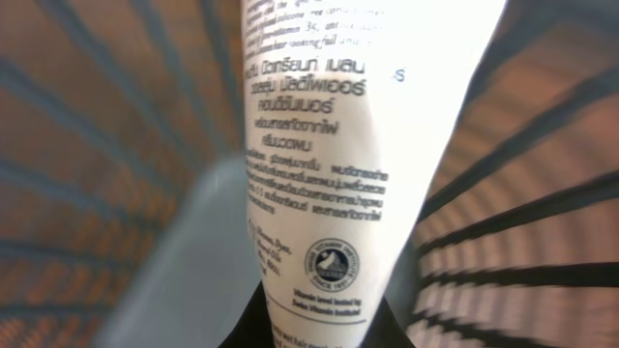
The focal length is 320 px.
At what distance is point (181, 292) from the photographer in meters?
0.294

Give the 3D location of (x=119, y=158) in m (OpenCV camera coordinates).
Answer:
(-0.138, -0.013, 0.224)

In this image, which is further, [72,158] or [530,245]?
[72,158]

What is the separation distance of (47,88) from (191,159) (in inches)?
5.52

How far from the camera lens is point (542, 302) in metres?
0.144

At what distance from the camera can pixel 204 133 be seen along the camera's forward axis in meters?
0.285

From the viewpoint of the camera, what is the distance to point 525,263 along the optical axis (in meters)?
0.159

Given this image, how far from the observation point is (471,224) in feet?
0.656

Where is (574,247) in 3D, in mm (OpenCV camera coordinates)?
(115, 32, 135)

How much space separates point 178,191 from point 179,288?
92 mm

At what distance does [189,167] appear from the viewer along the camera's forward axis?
303mm

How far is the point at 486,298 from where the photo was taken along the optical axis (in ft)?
0.581

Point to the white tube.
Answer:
(318, 164)

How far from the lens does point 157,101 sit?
22.9 cm

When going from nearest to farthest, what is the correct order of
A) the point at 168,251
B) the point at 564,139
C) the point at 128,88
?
the point at 564,139
the point at 128,88
the point at 168,251

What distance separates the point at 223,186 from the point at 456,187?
227mm

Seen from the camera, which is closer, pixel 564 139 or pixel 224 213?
pixel 564 139

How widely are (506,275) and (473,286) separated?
0.026m
